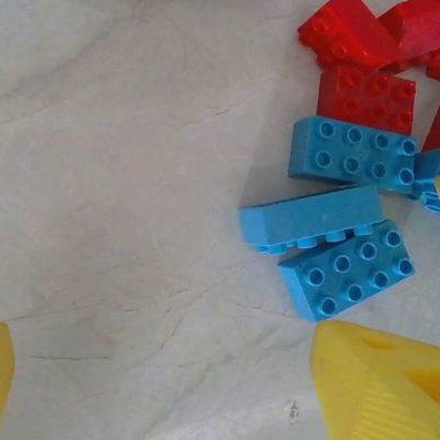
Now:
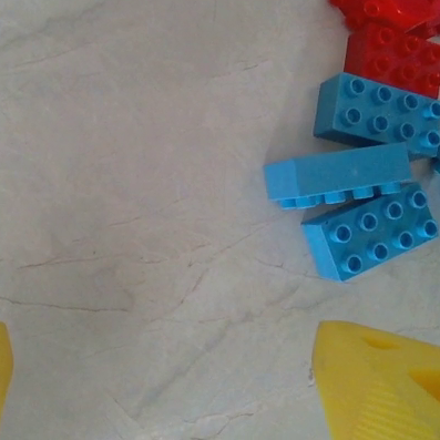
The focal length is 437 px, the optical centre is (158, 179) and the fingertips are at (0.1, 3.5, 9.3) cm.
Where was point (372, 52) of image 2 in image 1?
[342, 94]
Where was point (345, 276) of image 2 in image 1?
[320, 319]
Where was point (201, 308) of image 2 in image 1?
[180, 352]
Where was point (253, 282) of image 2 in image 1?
[231, 324]
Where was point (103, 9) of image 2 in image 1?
[75, 65]
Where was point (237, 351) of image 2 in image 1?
[218, 393]
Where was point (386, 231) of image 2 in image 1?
[360, 272]
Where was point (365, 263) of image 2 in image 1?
[339, 305]
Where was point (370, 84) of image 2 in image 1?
[340, 126]
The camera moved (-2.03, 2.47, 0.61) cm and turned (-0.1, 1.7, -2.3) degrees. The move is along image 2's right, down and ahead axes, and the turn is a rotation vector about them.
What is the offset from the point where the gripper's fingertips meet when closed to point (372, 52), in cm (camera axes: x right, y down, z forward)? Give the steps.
Same point in image 1: (342, 94)
Lens distortion: small
With the camera's turn undone = (342, 94) rotated by (0.1, -1.7, 2.3) degrees = (330, 101)
Disparity in y = 101 - 52 = 49 px
Pixels from centre = 101 - 179 = -78 px
Depth = (focal length * move down - pixels from centre * move ahead) / disparity = (437 * 2.47 - (-78) * 0.61) / 49 = (1079.39 - (-47.58)) / 49 = 1126.97 / 49 = 23.0 cm
Right of the camera: about 11.5 cm
Down from the camera: about -6.8 cm
From the fingertips = (right, down, depth) - fingertips = (11.5, -6.8, 23.0) - (0.1, 3.5, 9.3) = (11.4, -10.3, 13.7) cm
If I closed now, would that point be between the fingertips? no
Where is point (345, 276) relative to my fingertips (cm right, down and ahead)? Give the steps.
Same point in image 1: (320, 319)
Lens distortion: small
With the camera's turn undone = (320, 319) rotated by (0.1, -1.7, 2.3) degrees = (300, 323)
Disparity in y = 323 - 276 = 47 px
Pixels from centre = 323 - 179 = 144 px
Depth = (focal length * move down - pixels from centre * move ahead) / disparity = (437 * 2.47 - 144 * 0.61) / 47 = (1079.39 - 87.84) / 47 = 991.55 / 47 = 21.1 cm
Right of the camera = (x - centre x) * depth / focal length = (345 - 158) * 21.1 / 437 = 9.0 cm
Down from the camera = (y - centre y) * depth / focal length = (276 - 179) * 21.1 / 437 = 4.7 cm
From the fingertips = (right, down, depth) - fingertips = (9.0, 4.7, 21.1) - (0.1, 3.5, 9.3) = (8.9, 1.2, 11.8) cm
If I closed now, would that point be between the fingertips? no
